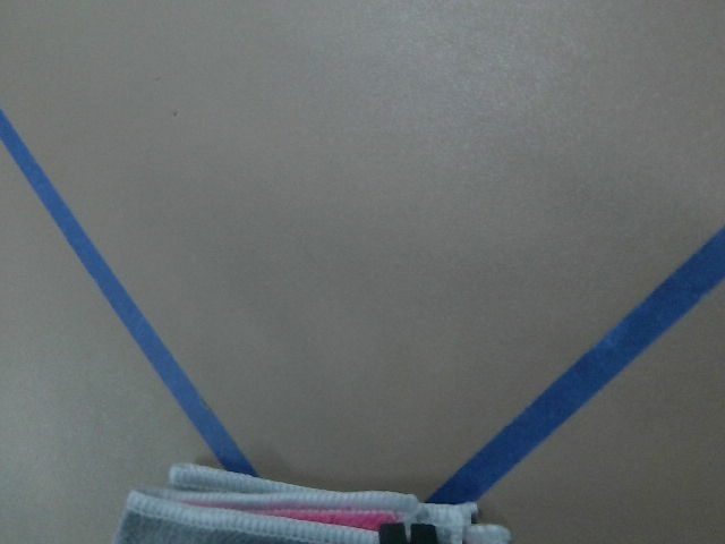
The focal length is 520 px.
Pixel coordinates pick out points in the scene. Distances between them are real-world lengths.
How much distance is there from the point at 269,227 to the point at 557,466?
0.130 m

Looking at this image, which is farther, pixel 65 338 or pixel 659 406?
pixel 65 338

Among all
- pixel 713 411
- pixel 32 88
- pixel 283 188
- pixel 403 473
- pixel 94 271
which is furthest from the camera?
pixel 32 88

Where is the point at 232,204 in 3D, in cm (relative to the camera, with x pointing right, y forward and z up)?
(-5.2, 21.1, 2.6)

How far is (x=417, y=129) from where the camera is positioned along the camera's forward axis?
185 mm

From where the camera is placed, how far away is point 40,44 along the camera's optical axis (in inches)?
10.53

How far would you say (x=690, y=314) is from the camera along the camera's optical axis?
0.147m

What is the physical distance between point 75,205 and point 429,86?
0.568ft

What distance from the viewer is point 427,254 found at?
17.8 cm

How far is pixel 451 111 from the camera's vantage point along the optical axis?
0.181 meters

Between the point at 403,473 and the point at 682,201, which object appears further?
the point at 403,473

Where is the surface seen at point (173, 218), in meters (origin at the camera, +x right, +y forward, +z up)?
(-0.080, 0.222, 0.022)

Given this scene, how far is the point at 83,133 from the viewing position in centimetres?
24.8

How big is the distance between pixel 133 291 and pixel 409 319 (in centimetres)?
12.5

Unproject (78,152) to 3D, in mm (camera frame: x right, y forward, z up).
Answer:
(-135, 248, 56)

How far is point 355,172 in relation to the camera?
192 mm

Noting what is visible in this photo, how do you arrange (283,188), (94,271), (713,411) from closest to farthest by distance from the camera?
1. (713,411)
2. (283,188)
3. (94,271)

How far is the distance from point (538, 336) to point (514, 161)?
0.057 m

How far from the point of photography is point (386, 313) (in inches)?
7.14

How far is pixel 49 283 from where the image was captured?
0.246m

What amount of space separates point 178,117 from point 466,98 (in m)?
0.125

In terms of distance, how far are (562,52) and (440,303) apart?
0.090 metres

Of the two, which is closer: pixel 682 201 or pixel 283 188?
pixel 682 201
